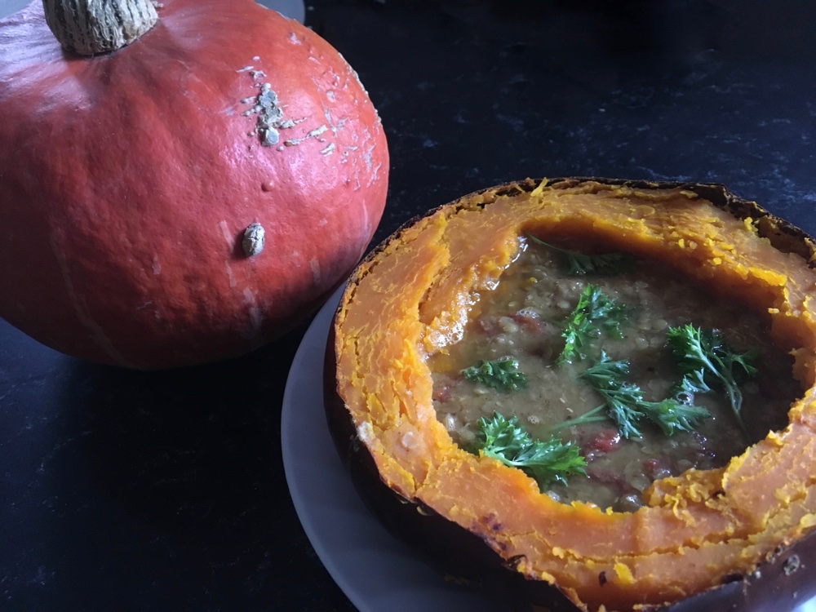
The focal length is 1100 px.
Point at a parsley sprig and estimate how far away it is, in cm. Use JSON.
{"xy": [634, 401], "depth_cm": 35.3}
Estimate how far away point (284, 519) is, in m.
0.396
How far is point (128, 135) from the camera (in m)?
0.360
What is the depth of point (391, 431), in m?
0.338
